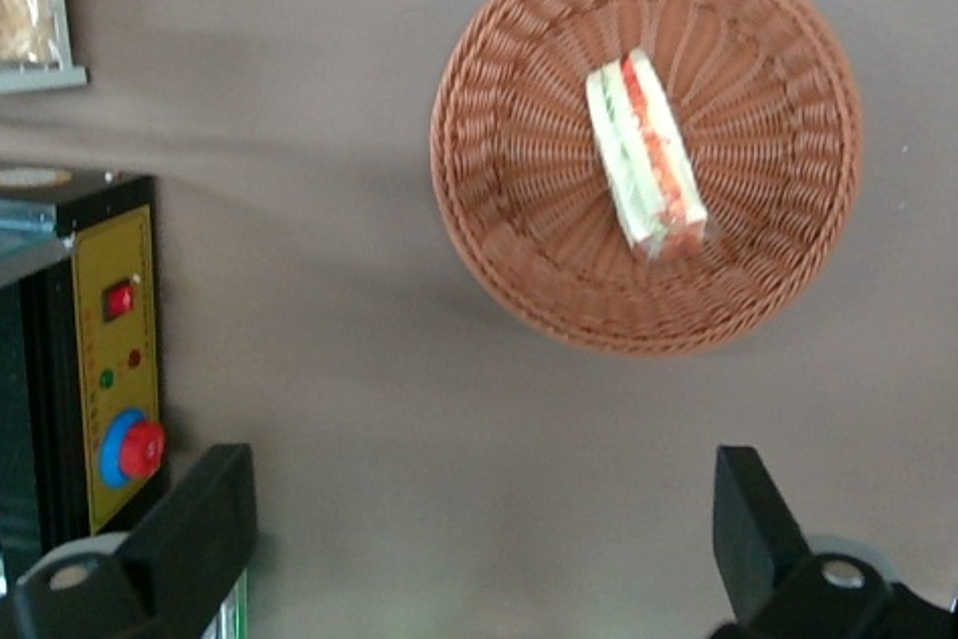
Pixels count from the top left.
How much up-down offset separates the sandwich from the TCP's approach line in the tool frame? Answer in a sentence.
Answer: It's 3.3cm up.
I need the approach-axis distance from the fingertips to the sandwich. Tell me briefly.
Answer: About 34.0cm, forward only.
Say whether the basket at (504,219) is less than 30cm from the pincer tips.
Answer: No.
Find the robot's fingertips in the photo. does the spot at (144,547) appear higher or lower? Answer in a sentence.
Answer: The spot at (144,547) is lower in the photo.
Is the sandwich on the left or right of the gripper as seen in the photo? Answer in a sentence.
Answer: I'd say right.
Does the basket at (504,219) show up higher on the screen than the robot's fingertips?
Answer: Yes.
